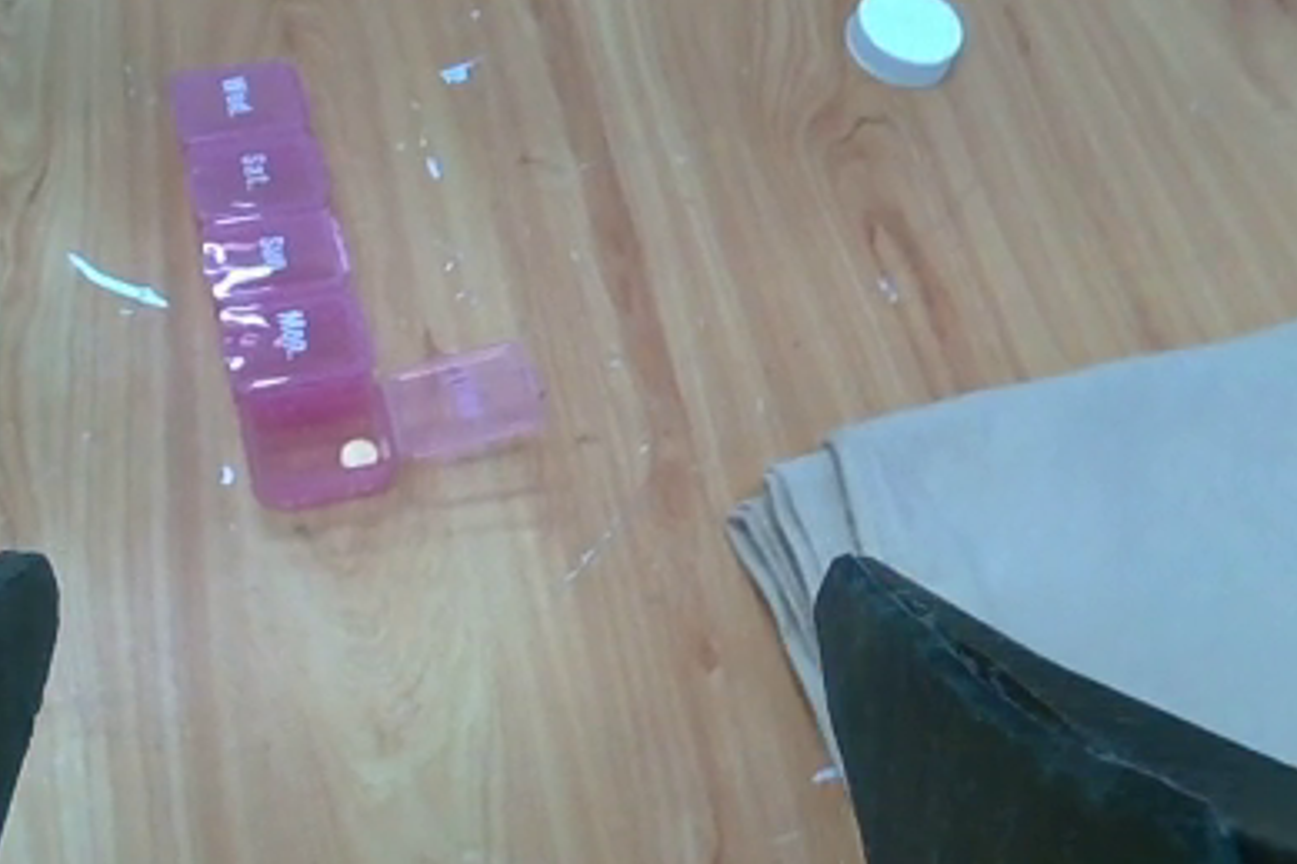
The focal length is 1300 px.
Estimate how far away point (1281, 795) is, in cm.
8.0
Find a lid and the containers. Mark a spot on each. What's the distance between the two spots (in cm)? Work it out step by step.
Lid: pixel (468, 401), depth ≈ 35.4 cm
Containers: pixel (275, 281), depth ≈ 36.4 cm
Difference in the image plane ≈ 6.4 cm
Depth difference = 36.4 - 35.4 = 1.0 cm
Total distance = √(difference in the image plane² + depth difference²) = √(6.4² + 1.0²) = 6.5 cm
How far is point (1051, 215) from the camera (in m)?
0.446
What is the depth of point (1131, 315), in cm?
43.0
